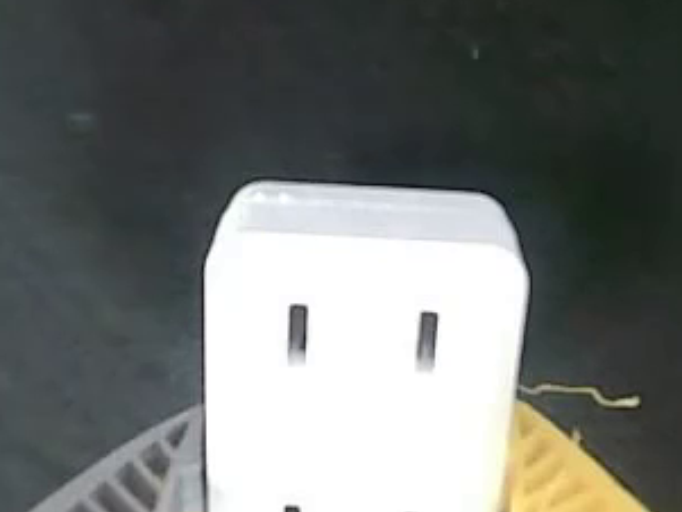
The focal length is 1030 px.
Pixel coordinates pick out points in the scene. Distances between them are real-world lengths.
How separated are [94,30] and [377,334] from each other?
0.051 metres

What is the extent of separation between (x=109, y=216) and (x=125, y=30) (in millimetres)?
23

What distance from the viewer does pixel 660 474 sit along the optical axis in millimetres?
141

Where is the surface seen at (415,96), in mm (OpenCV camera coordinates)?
(9, -19, 126)

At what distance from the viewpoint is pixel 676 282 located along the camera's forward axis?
0.436 feet

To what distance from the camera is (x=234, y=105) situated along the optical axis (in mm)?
126

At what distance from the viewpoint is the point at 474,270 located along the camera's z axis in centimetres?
10.3

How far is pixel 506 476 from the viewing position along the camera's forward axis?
115 millimetres

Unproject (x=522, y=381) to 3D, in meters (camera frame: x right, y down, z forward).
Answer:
(0.024, 0.017, 0.137)

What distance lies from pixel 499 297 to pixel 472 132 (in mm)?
30

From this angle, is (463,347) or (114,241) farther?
(114,241)

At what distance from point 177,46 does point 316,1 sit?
0.057ft

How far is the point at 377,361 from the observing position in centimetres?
10.7

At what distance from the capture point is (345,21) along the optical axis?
12.3 centimetres

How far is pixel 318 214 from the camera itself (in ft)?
0.351

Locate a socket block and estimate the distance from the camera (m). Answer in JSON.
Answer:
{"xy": [365, 340], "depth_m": 0.106}

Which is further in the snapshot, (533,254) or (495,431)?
(533,254)
